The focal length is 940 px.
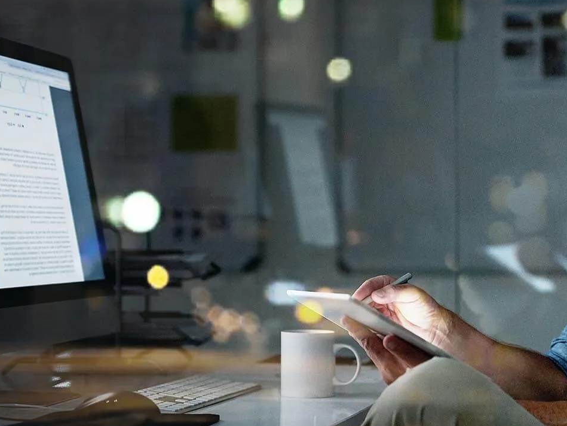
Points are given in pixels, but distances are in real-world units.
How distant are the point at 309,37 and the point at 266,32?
11 cm

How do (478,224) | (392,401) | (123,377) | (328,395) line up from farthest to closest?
(478,224), (123,377), (328,395), (392,401)

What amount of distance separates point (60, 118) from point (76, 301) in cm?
31

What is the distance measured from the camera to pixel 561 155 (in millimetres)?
2300

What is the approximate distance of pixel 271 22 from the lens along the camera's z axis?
243 cm

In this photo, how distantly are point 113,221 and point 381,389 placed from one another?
3.89ft

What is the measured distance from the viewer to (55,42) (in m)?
2.56

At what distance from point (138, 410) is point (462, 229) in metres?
1.44

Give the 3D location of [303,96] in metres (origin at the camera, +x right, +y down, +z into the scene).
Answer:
(0.05, -0.30, 2.41)

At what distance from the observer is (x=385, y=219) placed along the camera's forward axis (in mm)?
2375

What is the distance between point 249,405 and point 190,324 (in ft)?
3.32

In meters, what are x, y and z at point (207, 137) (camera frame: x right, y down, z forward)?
(-0.19, -0.20, 2.46)

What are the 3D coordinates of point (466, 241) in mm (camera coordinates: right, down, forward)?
(460, 71, 2334)

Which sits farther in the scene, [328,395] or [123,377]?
[123,377]

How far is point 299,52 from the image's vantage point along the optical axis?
2.42m

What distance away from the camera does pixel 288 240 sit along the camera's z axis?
7.92 ft

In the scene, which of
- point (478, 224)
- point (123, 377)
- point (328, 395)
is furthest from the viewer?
point (478, 224)

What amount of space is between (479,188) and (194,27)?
849 millimetres

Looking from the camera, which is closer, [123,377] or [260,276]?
[123,377]

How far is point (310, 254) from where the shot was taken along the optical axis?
7.89ft

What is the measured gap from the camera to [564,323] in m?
2.27

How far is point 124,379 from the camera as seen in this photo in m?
1.64

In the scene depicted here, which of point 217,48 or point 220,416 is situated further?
point 217,48
